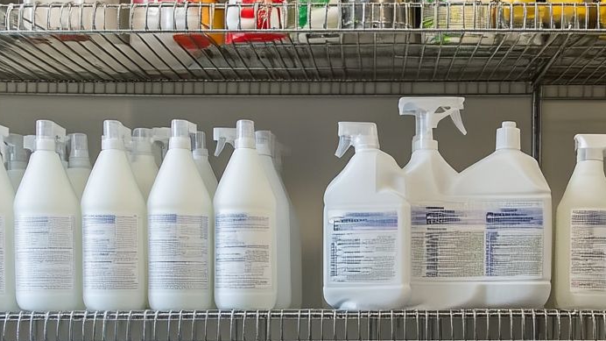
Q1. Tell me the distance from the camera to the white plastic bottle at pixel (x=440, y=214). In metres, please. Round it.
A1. About 1.3 m.

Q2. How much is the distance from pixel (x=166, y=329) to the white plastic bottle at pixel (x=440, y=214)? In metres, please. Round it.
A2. About 0.3 m.

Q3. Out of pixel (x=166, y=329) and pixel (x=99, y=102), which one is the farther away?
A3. Pixel (x=99, y=102).

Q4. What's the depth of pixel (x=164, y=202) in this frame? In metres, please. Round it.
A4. About 1.2 m.

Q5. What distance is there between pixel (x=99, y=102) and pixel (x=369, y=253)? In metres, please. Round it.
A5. About 0.5 m.

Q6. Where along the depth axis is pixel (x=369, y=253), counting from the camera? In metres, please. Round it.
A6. About 1.2 m.

